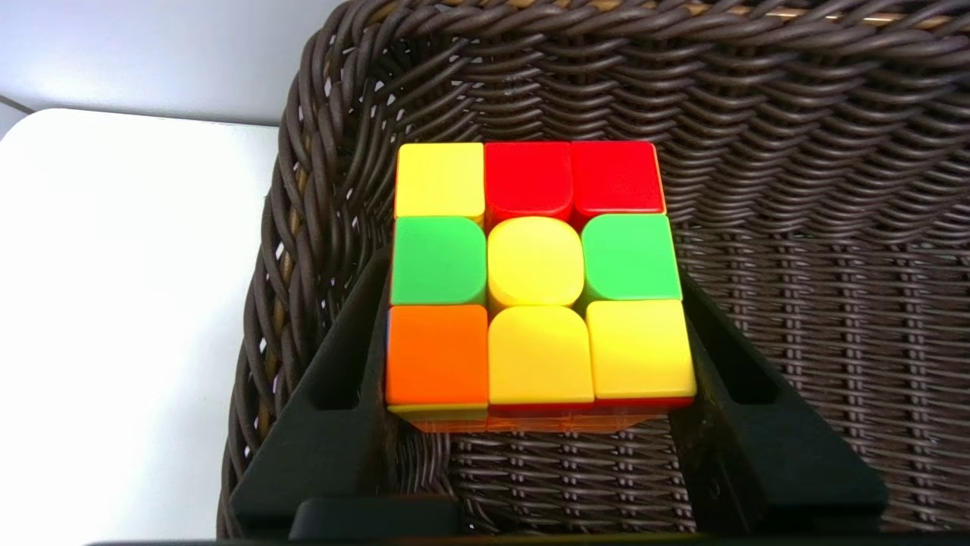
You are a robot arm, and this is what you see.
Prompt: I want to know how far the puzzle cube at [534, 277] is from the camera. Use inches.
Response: 4 in

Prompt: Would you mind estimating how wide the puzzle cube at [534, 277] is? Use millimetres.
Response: 19 mm

